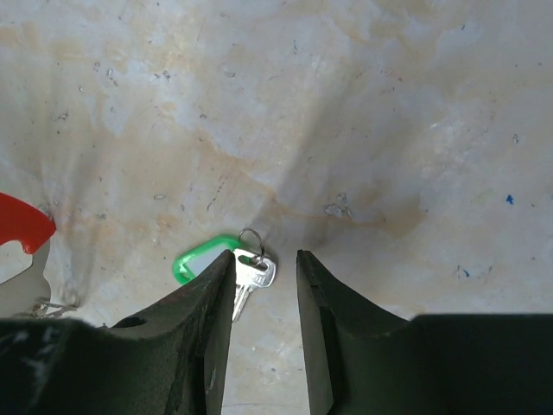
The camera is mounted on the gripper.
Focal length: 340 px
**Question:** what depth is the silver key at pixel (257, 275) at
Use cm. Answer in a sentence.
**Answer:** Relative to the camera, the silver key at pixel (257, 275) sits at a depth of 16.8 cm.

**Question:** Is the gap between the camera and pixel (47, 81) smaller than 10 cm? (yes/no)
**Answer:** No.

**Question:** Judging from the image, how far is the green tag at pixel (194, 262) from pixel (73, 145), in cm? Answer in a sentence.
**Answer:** Going straight from the green tag at pixel (194, 262) to pixel (73, 145) covers 8.5 cm.

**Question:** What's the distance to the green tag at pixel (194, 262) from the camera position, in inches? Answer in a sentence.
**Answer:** In camera coordinates, the green tag at pixel (194, 262) has a depth of 6.9 in.

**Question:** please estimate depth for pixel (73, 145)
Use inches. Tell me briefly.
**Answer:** The camera is separated from pixel (73, 145) by 6.7 in.

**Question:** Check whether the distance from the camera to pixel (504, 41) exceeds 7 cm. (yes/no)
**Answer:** Yes.

